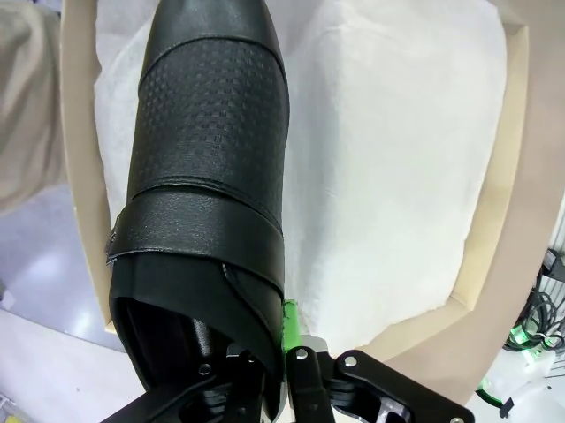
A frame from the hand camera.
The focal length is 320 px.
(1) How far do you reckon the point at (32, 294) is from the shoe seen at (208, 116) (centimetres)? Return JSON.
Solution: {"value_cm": 249.8}
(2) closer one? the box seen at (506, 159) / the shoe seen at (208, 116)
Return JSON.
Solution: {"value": "shoe"}
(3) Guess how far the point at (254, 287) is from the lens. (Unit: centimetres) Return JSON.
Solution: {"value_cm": 9.7}
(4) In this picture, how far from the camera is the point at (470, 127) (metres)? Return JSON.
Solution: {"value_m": 0.273}
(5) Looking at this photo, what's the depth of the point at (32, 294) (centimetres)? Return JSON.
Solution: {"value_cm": 174.8}
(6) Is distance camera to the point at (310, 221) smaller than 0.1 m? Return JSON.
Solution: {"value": false}
